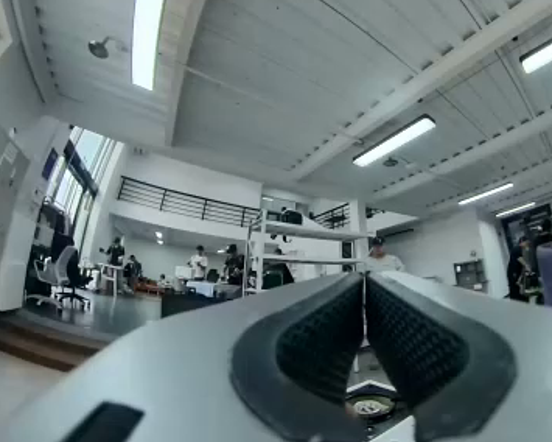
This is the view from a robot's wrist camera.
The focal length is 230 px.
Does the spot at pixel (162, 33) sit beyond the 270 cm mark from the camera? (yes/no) no
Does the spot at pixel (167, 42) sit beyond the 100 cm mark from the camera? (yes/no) yes
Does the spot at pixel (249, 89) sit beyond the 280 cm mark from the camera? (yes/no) no
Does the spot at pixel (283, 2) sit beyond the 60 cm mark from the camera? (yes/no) yes
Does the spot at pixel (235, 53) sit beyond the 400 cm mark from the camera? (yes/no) no
